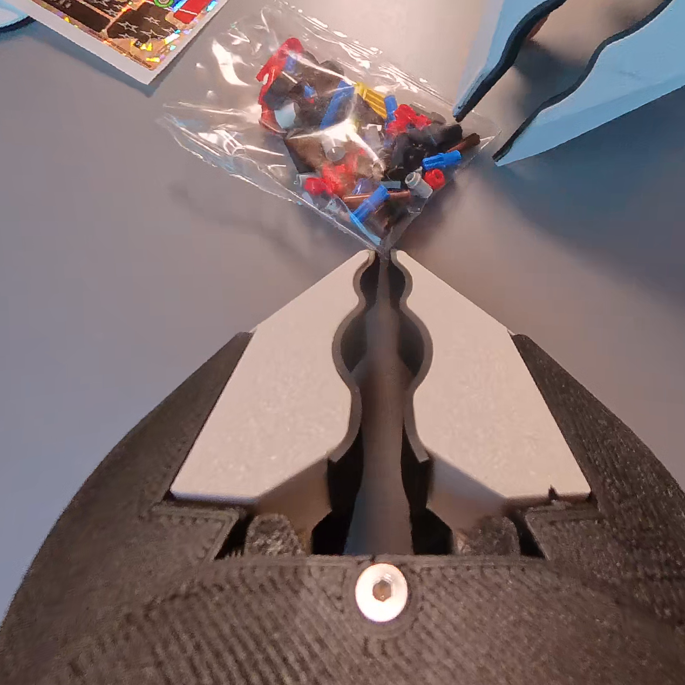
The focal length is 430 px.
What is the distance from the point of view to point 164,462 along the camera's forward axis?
0.244 feet

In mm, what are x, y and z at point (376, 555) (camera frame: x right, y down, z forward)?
(12, 67, 148)

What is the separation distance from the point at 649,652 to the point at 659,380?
122 millimetres

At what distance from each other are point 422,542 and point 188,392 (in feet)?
0.316

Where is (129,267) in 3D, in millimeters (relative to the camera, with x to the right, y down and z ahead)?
(-79, -30, 169)

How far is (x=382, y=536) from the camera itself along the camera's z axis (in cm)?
14.6

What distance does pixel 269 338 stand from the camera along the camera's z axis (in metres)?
0.097

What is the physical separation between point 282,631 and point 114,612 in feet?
0.070

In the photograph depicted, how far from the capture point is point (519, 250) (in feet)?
0.498

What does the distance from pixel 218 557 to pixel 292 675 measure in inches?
0.74

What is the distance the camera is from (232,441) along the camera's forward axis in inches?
3.03

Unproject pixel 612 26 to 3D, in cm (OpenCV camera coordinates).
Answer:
(11.3, -13.3, 15.7)

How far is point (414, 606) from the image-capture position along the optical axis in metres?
0.052

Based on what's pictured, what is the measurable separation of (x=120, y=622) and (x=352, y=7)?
214mm

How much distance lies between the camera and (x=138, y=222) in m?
0.171

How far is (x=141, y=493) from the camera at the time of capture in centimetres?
7.0

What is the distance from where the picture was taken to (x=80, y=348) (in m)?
0.167
